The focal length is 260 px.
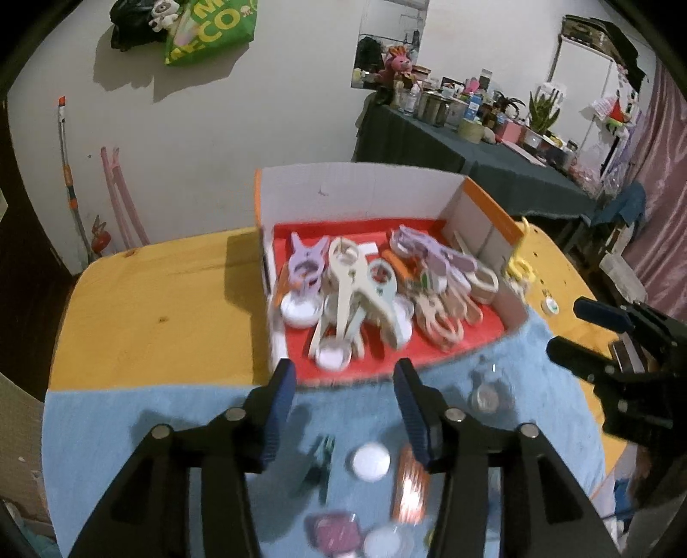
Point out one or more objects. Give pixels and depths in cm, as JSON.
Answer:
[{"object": "cardboard box", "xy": [365, 192], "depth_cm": 30.9}, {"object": "white cap", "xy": [371, 461], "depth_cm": 18.1}]

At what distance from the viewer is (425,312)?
0.861ft

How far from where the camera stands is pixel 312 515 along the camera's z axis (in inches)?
6.12

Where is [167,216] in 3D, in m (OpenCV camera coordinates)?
(-0.873, -0.399, 1.048)

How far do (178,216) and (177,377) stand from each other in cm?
118.5

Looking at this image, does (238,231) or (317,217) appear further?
(238,231)

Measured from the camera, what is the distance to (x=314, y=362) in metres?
0.232

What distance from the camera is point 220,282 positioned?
0.292 metres

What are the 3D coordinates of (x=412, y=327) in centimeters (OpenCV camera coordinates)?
(7.2, 3.2, 27.1)

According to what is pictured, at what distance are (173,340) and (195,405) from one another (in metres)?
0.089

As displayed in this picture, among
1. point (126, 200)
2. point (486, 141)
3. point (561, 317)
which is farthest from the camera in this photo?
point (126, 200)

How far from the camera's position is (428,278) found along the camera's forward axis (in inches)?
10.74

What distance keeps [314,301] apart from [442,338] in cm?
13.3

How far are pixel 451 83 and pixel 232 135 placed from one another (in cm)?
104.0

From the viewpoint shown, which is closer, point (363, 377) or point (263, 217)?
point (363, 377)

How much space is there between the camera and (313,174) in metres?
0.273

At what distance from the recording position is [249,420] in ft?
0.246

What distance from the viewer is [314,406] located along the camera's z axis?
0.207 m
